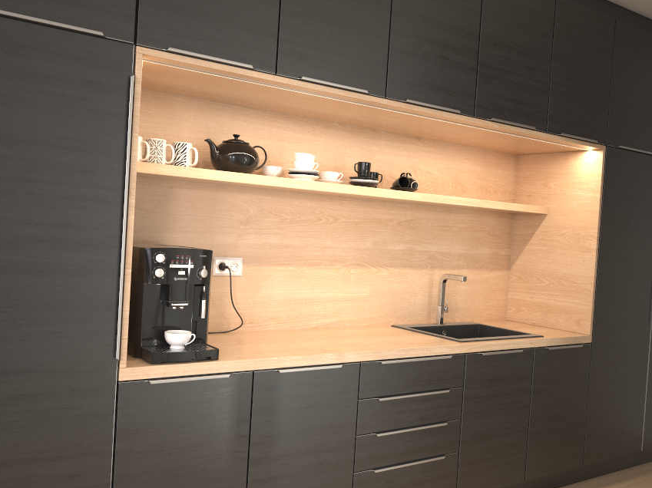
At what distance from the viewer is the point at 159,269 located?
2.40 meters

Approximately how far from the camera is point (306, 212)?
10.9 ft

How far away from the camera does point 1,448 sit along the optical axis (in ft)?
6.72

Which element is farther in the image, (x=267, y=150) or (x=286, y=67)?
(x=267, y=150)

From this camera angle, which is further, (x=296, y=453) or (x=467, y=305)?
(x=467, y=305)

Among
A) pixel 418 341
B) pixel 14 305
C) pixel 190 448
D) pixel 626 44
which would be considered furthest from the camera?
pixel 626 44

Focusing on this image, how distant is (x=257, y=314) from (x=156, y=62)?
1.31m

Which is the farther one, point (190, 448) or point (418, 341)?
point (418, 341)

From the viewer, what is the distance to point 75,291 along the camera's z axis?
2145mm

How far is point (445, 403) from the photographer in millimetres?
3101

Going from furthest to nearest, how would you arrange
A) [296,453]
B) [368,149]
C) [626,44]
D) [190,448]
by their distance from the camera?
1. [626,44]
2. [368,149]
3. [296,453]
4. [190,448]

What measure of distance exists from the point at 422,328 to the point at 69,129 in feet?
7.07

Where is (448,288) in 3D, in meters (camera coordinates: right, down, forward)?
(0.71, 0.26, 3.90)

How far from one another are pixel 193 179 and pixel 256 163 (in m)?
0.27

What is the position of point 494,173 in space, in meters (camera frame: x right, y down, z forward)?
(1.02, -0.43, 4.07)

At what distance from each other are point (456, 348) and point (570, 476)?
4.23ft

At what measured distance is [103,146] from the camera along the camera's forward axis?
2170 millimetres

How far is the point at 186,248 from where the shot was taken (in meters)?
2.46

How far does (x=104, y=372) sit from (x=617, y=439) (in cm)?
305

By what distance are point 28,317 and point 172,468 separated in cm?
72

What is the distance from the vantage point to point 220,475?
8.09ft

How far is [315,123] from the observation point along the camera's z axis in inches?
131

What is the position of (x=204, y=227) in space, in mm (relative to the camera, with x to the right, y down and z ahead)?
(-534, -73, 3020)
